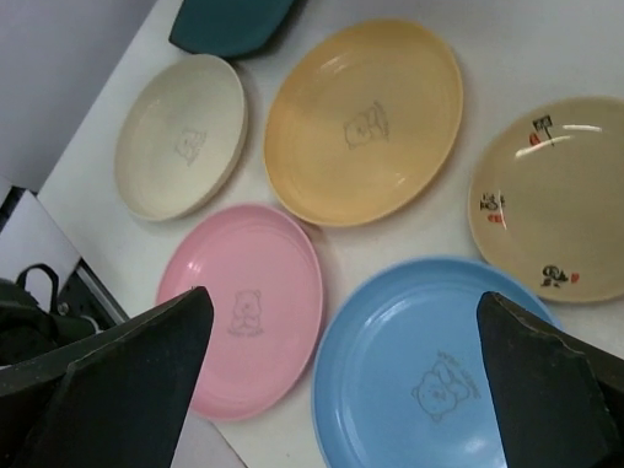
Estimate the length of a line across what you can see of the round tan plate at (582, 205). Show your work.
True span ≈ 14.9 cm
Edge pixels: (584, 98), (584, 301)
Span in pixels = 301 − 98 = 203 px
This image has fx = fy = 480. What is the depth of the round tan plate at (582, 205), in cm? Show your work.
Depth = focal length × true span ÷ span in pixels = 480 × 14.9 ÷ 203 = 35.2 cm
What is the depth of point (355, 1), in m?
0.495
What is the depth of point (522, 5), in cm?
40.7
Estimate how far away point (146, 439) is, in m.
0.106
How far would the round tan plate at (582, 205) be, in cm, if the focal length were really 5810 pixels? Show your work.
Depth = focal length × true span ÷ span in pixels = 5810 × 14.9 ÷ 203 = 426.4 cm
